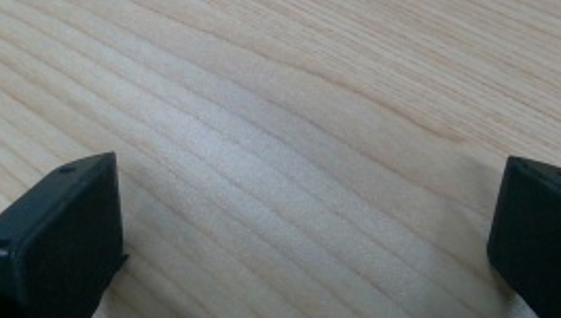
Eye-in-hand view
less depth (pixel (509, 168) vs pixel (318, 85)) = Pixel (509, 168)
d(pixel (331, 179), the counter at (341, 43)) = 42 mm
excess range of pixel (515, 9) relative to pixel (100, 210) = 57 mm
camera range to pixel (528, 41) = 131 mm
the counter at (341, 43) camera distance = 128 mm
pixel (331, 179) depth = 109 mm
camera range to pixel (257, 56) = 125 mm
